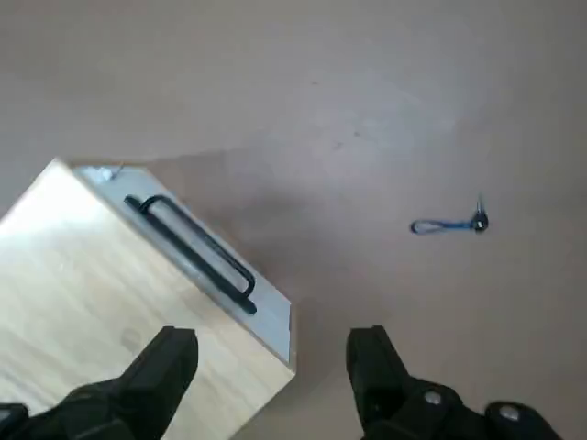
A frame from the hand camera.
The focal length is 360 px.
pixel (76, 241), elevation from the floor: 20.6 cm
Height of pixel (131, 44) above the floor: 0.0 cm
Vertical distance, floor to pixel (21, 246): 20.7 cm
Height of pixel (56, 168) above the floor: 20.6 cm
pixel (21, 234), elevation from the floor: 20.7 cm
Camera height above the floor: 57.2 cm
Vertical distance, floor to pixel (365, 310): 0.0 cm
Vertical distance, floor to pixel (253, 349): 20.6 cm
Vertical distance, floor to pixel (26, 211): 20.6 cm
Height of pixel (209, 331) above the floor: 20.6 cm
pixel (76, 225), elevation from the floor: 20.6 cm
